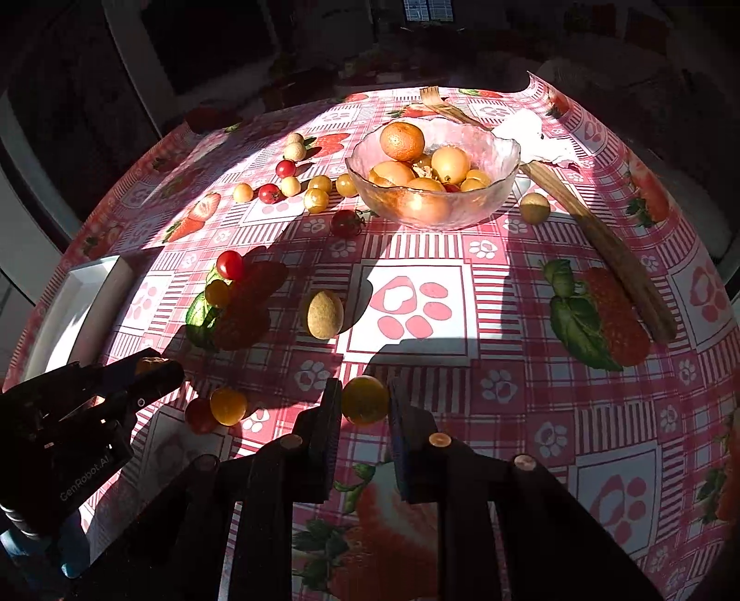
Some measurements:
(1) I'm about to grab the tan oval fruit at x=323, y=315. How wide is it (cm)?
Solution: 2.0 cm.
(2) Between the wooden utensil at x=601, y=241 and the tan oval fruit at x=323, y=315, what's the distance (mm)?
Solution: 212 mm.
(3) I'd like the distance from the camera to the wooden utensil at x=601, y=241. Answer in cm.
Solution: 15.5 cm.
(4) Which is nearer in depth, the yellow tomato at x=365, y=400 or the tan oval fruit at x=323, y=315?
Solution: The yellow tomato.
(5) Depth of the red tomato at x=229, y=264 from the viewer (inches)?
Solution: 7.6 in.
